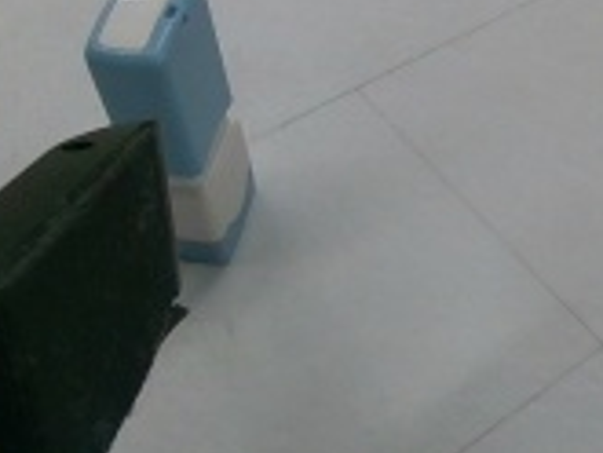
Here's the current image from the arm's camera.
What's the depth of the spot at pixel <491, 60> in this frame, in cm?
21.0
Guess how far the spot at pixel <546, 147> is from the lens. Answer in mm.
191
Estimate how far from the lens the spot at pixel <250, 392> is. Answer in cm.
16.2
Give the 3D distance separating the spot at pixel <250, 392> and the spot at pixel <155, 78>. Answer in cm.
6.4
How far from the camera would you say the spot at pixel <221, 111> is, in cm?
16.0
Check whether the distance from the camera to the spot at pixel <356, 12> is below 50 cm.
Yes
